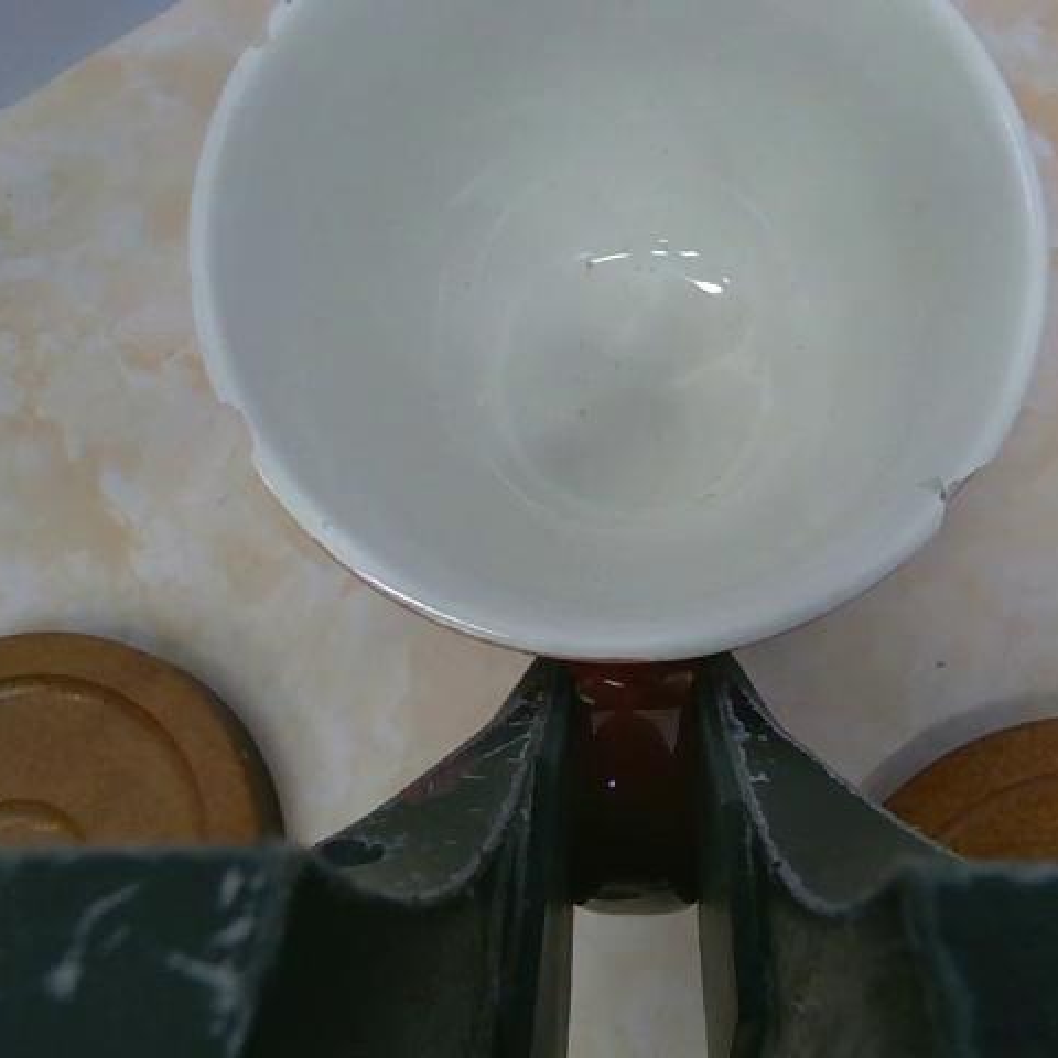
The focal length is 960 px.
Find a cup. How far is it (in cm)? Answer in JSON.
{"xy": [616, 309], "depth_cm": 19.0}
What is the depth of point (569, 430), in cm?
18.8
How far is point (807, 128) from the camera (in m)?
0.157
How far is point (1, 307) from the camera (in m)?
0.245
